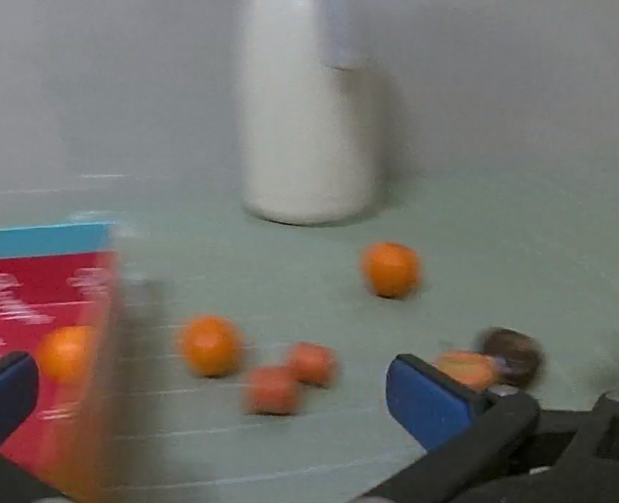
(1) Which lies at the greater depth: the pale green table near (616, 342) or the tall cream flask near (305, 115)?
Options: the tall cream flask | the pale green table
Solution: the tall cream flask
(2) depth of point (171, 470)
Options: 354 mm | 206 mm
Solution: 206 mm
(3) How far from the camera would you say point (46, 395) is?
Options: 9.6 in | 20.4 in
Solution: 9.6 in
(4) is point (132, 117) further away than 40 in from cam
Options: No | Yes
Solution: No
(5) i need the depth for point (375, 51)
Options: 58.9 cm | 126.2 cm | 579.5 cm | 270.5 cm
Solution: 58.9 cm
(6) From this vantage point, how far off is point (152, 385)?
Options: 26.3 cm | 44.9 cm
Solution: 26.3 cm
